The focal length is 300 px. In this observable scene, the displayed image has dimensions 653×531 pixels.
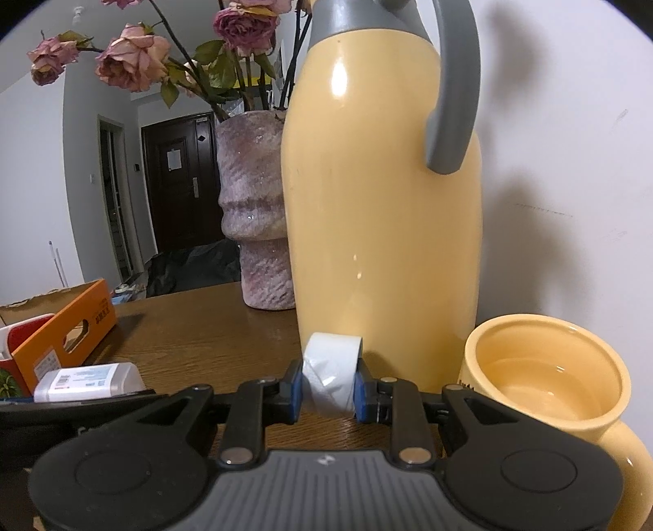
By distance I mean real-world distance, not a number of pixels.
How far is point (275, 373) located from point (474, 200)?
0.687 feet

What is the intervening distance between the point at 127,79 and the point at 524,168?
39.2cm

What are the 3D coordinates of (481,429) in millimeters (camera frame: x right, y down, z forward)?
(38, 33, 62)

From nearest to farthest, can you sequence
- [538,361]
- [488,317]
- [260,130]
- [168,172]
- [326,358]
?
[326,358] < [538,361] < [260,130] < [488,317] < [168,172]

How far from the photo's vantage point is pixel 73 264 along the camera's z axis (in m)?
2.04

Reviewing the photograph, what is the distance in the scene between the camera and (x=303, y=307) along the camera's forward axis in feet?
0.71

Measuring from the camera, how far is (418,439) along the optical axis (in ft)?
0.21

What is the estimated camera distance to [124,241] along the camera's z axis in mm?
3211

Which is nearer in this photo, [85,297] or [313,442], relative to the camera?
[313,442]

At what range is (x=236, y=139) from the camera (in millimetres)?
295

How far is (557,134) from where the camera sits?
0.19 metres

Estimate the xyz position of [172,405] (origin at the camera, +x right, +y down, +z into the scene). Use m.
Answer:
(-0.045, 0.032, 0.075)

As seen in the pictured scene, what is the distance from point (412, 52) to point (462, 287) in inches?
5.68

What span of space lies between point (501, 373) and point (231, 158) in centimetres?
32.8

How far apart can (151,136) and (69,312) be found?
474.7 centimetres

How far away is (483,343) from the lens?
14.8 cm

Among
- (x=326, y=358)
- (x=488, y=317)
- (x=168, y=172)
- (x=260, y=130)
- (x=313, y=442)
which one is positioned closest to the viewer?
(x=326, y=358)

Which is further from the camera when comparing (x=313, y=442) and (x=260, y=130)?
(x=260, y=130)

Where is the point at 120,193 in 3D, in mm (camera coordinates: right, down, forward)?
(-2759, -1355, 3200)

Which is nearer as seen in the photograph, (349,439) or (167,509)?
(167,509)

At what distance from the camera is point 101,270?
250.9cm

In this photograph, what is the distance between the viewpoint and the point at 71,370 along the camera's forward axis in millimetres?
153

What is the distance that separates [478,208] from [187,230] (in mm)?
4785
